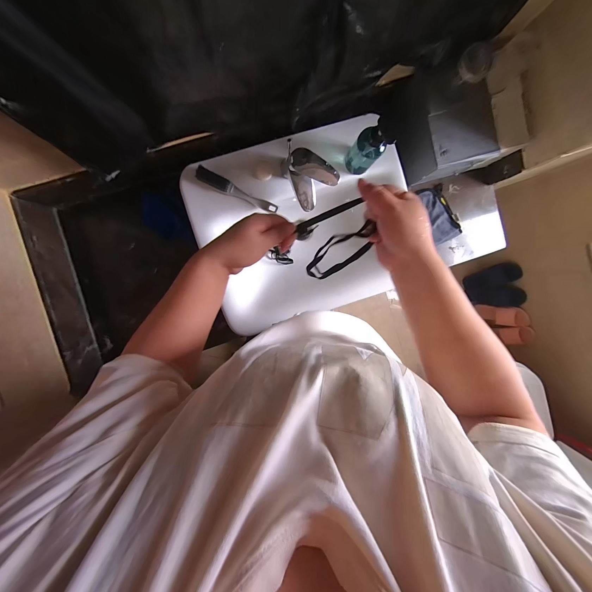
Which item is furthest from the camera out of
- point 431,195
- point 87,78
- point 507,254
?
point 507,254

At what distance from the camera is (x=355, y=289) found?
2.151 feet

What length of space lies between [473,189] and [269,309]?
28.32 inches

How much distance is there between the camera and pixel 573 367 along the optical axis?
4.101 feet

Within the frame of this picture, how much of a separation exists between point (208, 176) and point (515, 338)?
1.769 meters

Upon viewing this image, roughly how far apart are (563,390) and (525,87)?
1.498 m

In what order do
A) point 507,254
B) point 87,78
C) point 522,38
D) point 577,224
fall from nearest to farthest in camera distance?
point 87,78 < point 522,38 < point 577,224 < point 507,254

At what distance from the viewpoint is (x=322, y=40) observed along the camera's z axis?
37.8 cm

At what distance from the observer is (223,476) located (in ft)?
0.517

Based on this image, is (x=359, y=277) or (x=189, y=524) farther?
(x=359, y=277)

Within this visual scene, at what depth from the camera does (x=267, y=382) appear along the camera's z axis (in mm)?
209

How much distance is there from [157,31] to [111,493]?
46.3 centimetres

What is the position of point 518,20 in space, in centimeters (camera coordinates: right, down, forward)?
(53.4, -66.2, 59.8)

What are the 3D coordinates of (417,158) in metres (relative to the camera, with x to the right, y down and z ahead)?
(0.335, -0.380, 0.686)

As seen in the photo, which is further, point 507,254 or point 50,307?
point 507,254

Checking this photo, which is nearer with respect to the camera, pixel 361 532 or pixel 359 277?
pixel 361 532

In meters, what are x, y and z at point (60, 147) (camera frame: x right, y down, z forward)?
(-0.413, -0.260, 0.437)

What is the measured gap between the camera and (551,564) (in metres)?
0.140

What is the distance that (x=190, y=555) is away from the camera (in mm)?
131

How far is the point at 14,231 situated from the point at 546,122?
123.7 centimetres

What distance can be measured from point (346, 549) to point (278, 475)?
0.052m

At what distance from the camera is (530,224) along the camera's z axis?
3.863 ft

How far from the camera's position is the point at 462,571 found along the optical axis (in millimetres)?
132
